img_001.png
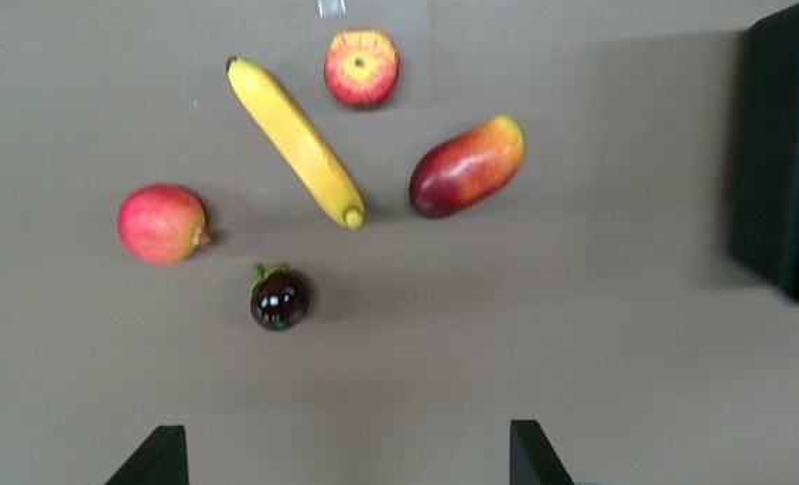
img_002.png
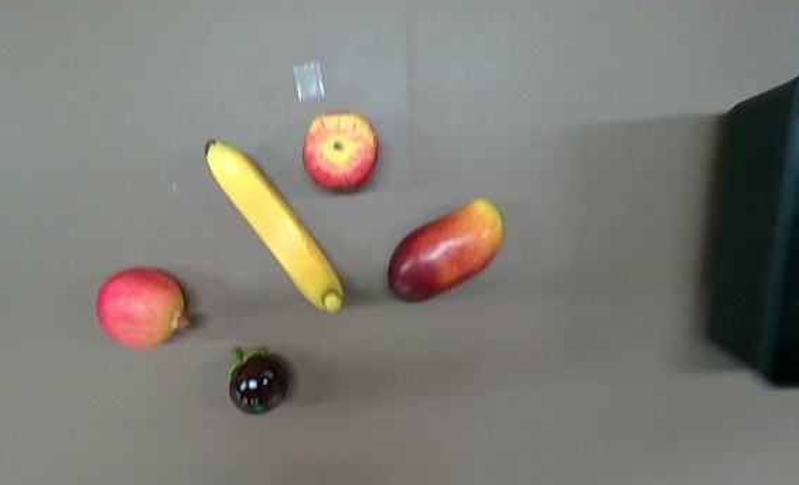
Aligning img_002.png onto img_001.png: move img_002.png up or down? up
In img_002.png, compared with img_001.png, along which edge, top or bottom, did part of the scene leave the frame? bottom
